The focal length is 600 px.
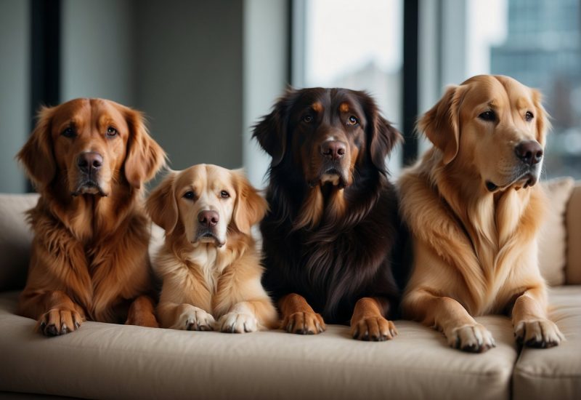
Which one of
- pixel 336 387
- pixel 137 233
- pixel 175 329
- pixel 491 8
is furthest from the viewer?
pixel 491 8

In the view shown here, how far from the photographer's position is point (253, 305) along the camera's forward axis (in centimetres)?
211

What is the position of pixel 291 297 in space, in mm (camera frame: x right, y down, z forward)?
(4, 361, 2209)

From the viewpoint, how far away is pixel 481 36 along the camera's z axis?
495 centimetres

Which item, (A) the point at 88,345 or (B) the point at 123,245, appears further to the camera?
(B) the point at 123,245

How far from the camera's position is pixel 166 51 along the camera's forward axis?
200 inches

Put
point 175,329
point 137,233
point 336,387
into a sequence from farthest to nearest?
point 137,233 → point 175,329 → point 336,387

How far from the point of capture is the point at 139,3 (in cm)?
512

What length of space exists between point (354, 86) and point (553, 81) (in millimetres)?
1608

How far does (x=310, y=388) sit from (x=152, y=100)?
391cm

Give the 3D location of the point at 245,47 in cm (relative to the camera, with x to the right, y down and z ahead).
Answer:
(-36, -122, 480)

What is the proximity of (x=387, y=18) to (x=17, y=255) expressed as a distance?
11.9 ft

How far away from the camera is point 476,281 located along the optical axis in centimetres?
219

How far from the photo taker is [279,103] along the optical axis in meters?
2.42

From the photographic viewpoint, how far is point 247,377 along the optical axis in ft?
5.75

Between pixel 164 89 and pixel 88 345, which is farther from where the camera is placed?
pixel 164 89

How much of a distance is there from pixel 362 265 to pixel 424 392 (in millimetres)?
674

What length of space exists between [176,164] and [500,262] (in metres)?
3.34

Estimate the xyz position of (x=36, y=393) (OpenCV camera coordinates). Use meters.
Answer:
(-0.83, 0.63, 1.94)

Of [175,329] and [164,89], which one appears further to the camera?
[164,89]

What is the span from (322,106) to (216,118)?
108 inches

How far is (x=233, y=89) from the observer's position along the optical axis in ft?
15.9

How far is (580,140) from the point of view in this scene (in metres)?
4.68
